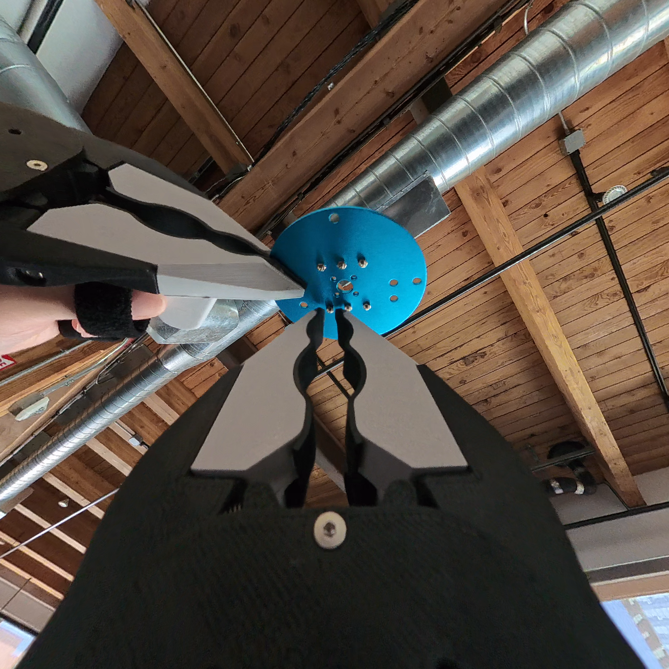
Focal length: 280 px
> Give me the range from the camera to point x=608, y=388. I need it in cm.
246.3 centimetres
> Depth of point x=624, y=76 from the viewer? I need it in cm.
163.8 centimetres
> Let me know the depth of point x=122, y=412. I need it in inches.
100.3 inches
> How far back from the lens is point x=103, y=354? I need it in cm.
187.5 centimetres
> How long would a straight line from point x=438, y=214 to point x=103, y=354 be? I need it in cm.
225.0 centimetres
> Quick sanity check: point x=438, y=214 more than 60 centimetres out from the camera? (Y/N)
Y
